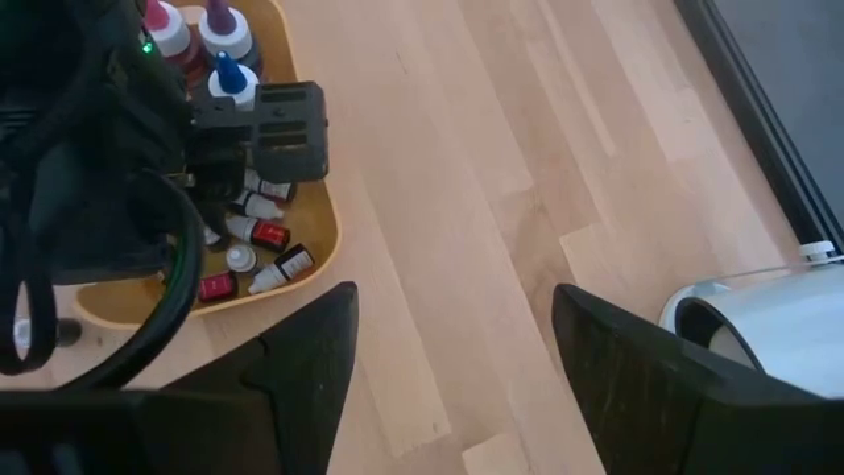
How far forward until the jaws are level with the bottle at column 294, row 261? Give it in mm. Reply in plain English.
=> Along where the gripper points, the separation between its tips and the bottle at column 294, row 261 is 179 millimeters.
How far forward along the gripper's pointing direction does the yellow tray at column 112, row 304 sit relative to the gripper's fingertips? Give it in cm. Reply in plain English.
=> The fingertips would draw even with the yellow tray at column 112, row 304 after a forward move of 11.4 centimeters.
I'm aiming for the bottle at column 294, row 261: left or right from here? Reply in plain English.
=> To grasp the bottle at column 294, row 261, the jaws have to slide left.
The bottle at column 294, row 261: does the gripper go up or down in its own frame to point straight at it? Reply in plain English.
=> For pointing at the bottle at column 294, row 261, the required vertical shift in the gripper frame is down.
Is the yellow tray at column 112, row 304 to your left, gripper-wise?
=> Yes.
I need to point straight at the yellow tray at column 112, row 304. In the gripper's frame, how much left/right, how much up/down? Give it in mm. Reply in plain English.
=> To line the gripper up with the yellow tray at column 112, row 304 in its own frame, it should move 185 millimeters to the left and 64 millimeters down.
